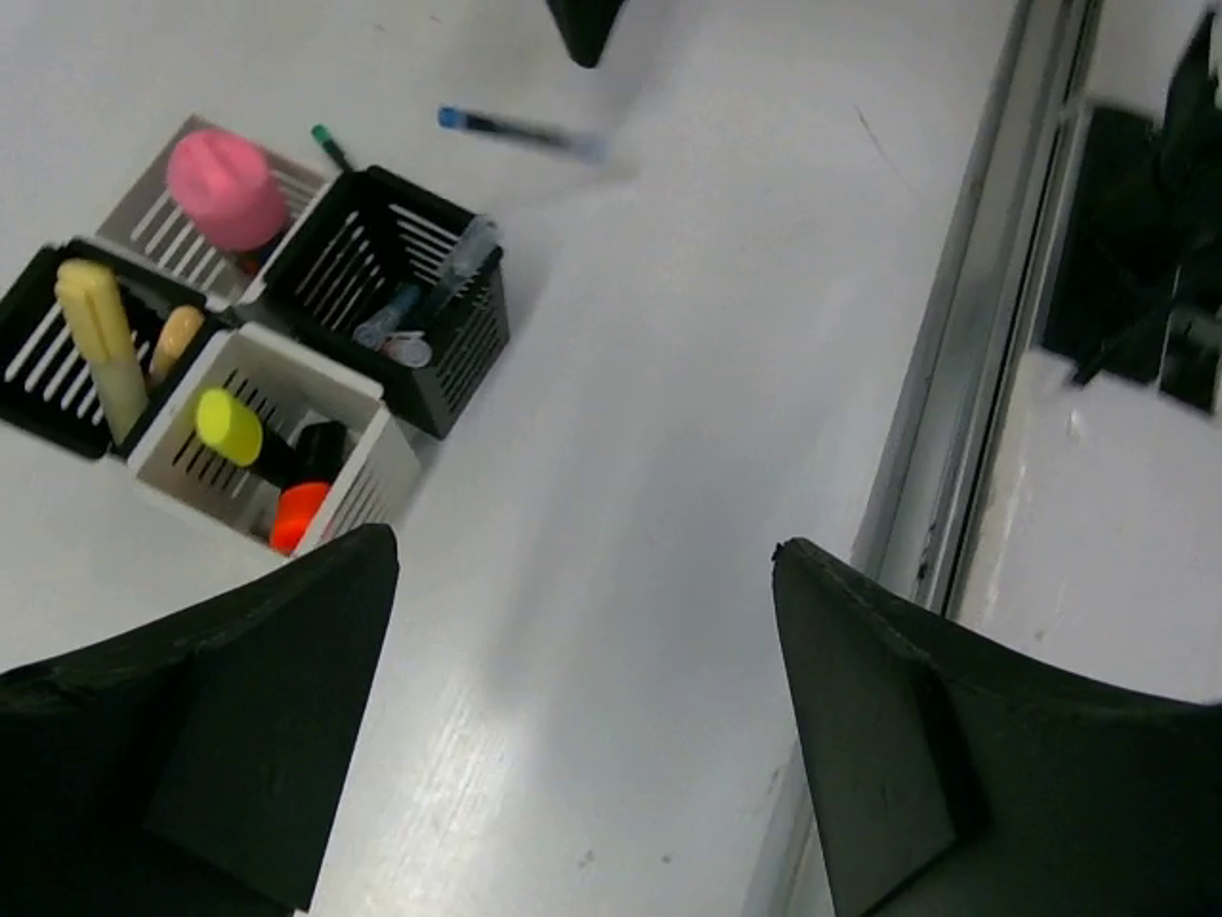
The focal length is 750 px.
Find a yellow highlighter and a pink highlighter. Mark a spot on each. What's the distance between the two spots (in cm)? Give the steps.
Yellow highlighter: pixel (86, 291), depth: about 32.5 cm
Pink highlighter: pixel (218, 176), depth: about 31.2 cm
Gap in the image plane: about 7.9 cm
Depth gap = 32.5 - 31.2 = 1.3 cm
Distance = sqrt(gap in the image plane^2 + depth gap^2) = sqrt(7.9^2 + 1.3^2) = 8.0 cm
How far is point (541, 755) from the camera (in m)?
0.39
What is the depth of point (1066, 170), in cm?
49.8
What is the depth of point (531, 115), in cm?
48.4
